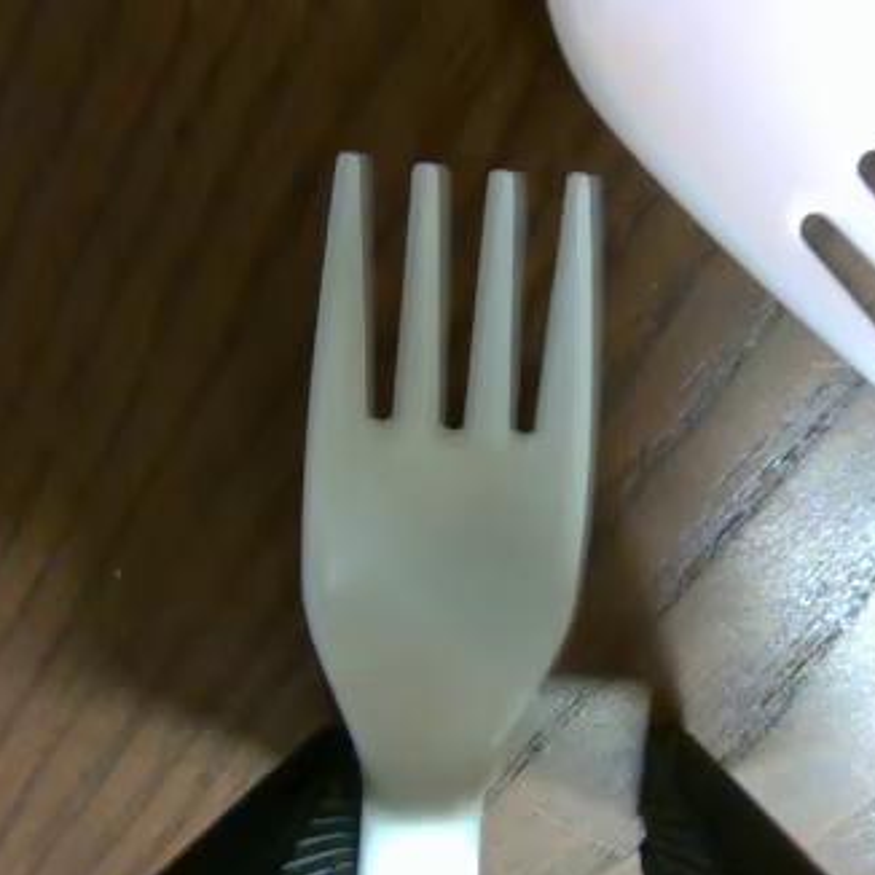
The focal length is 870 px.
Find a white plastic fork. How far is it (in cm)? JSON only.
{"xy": [449, 511], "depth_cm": 8.1}
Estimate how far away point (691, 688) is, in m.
0.091
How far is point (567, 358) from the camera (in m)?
0.077
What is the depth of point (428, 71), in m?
0.069
